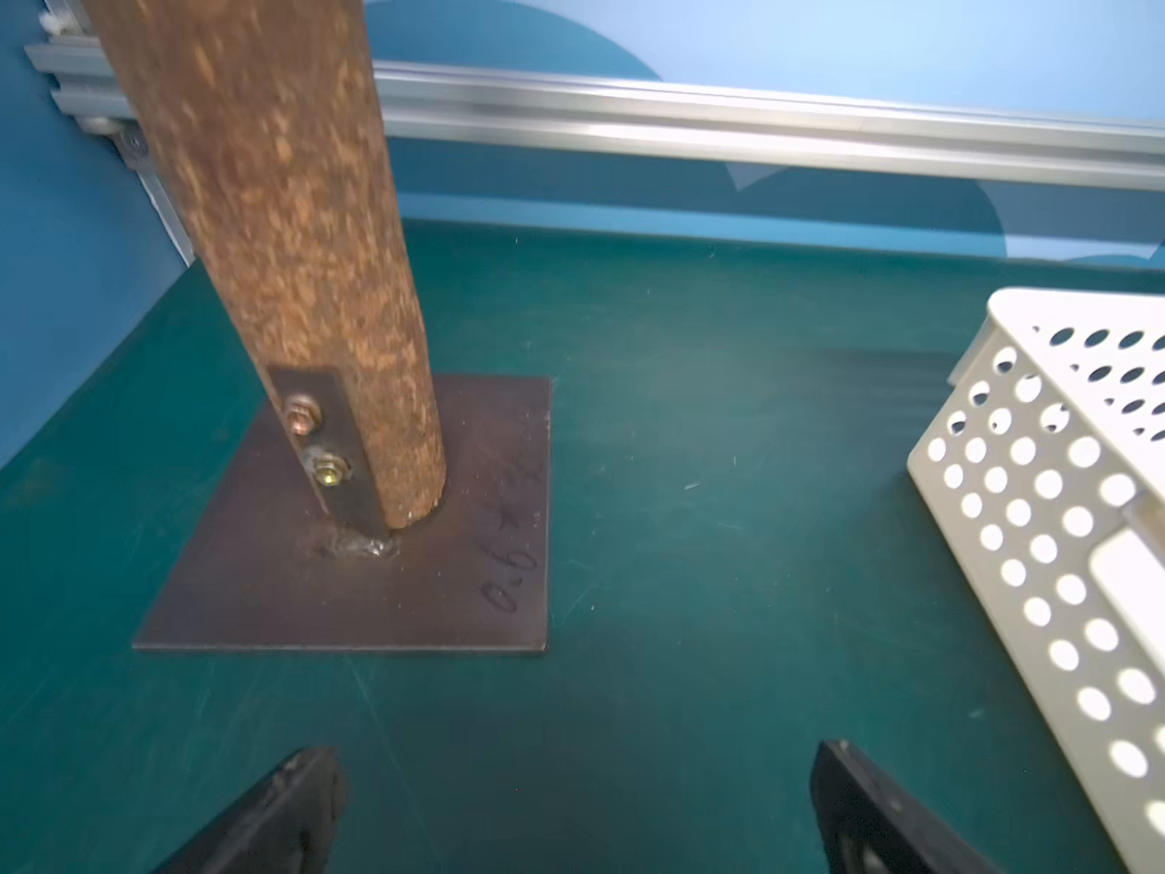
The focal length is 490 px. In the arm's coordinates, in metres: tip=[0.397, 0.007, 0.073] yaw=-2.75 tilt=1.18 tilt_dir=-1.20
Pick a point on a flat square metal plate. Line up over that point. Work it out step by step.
Flat square metal plate: pixel (419, 590)
Spot straight below the gripper: (570, 807)
Offset right in the image ≈ -0.056 m
Offset up in the image ≈ 0.062 m
Image right, in the arm's axes = (cos(yaw), sin(yaw)) = (cos(-2.75), sin(-2.75)) = (-0.924, -0.382)
Image up, in the arm's axes = (-sin(yaw), cos(yaw)) = (0.382, -0.924)
Move = offset right × image right + offset up × image up = -0.056 × (-0.924, -0.382) + 0.062 × (0.382, -0.924) = (0.075, -0.036) m
Goal = tip + move = (0.397, 0.007) + (0.075, -0.036) = (0.472, -0.029) m
Distance to move = √(0.075² + (-0.036)²) = 0.083 m
Lined up already (within 0.02 m)? 0.083 ≥ 0.02, so no
